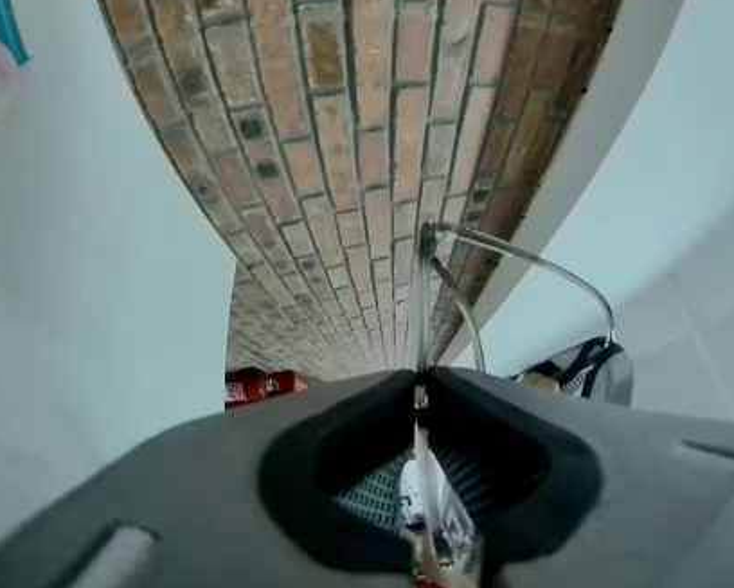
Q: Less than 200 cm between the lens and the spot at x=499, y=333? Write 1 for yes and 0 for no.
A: 1
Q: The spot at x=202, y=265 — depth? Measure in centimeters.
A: About 47.1 cm.
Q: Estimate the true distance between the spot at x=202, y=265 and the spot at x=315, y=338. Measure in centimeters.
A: About 71.7 cm.
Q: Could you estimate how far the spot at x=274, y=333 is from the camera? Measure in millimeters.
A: About 1029 mm.
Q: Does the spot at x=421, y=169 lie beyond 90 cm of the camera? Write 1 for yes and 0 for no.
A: 0
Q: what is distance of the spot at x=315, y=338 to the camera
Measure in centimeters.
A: About 114.5 cm.
